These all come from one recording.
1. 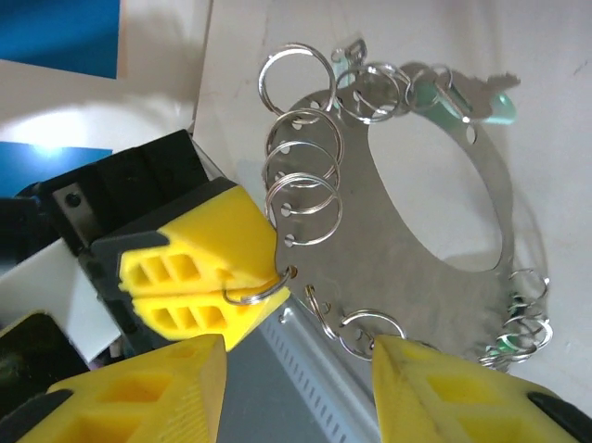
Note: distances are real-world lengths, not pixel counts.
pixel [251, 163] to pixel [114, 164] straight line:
32.8 cm
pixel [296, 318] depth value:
40.0 cm
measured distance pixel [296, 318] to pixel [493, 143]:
26.5 cm
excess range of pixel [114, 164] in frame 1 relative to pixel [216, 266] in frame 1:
4.6 cm
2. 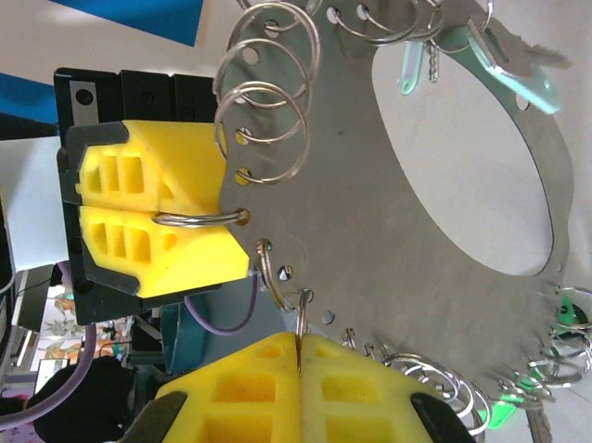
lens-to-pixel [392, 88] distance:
31.4 cm
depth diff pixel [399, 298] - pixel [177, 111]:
-3.0 cm
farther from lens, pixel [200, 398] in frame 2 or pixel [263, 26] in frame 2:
pixel [263, 26] in frame 2
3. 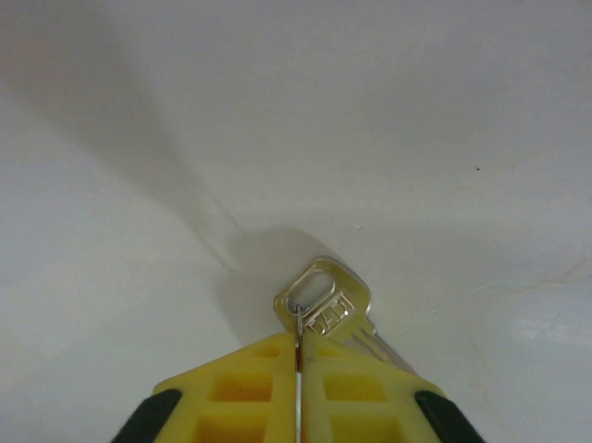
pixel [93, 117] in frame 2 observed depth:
14.4 cm
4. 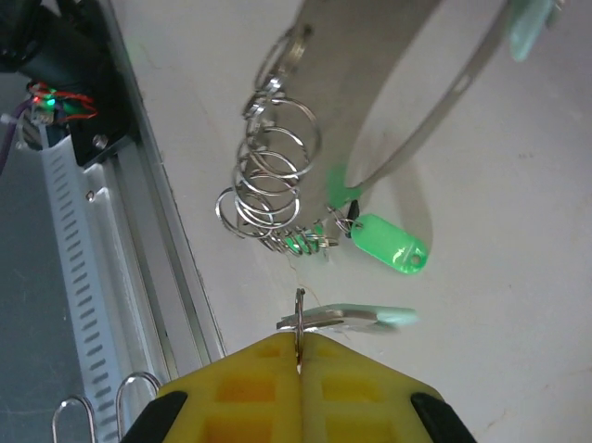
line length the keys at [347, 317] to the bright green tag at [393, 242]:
5.5 cm
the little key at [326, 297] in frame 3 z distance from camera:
9.7 cm
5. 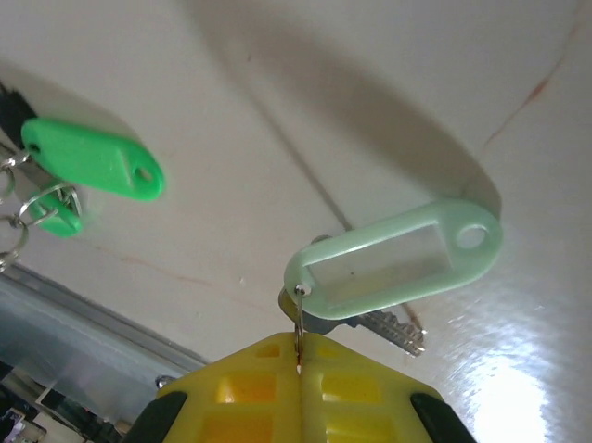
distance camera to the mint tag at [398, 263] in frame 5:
8.9 cm
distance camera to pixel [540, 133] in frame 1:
19.8 cm
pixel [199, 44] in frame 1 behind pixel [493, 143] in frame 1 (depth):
41.6 cm
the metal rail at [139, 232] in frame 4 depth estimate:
30.6 cm
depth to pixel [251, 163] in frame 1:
47.9 cm
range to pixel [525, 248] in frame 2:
19.3 cm
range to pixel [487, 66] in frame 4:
23.0 cm
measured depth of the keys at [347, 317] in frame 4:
22.7 cm
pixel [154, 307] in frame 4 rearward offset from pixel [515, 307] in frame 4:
8.7 cm
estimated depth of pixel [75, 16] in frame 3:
10.3 cm
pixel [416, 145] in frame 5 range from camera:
7.1 cm
